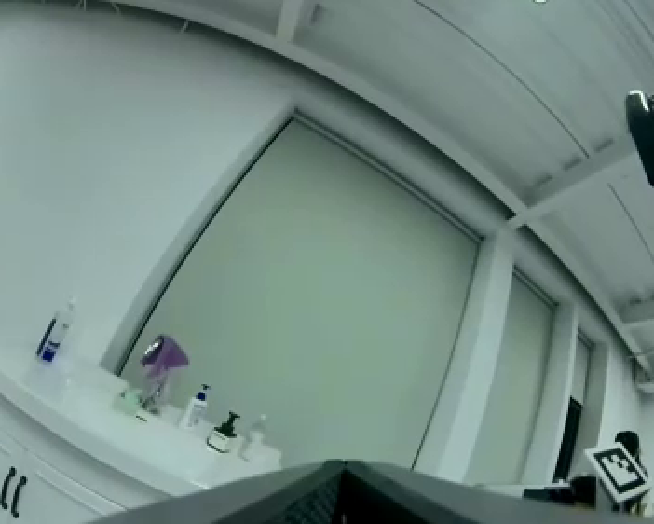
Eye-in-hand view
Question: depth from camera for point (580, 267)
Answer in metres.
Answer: About 1.66 meters

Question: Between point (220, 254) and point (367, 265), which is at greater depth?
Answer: Point (367, 265)

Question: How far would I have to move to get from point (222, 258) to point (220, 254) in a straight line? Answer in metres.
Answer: About 0.02 meters

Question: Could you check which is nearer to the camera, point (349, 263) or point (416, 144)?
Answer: Point (349, 263)

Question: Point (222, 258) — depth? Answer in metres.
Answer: About 1.28 meters

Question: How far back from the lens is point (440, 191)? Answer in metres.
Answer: About 1.73 meters

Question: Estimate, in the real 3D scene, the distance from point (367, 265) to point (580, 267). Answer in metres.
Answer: About 1.66 meters

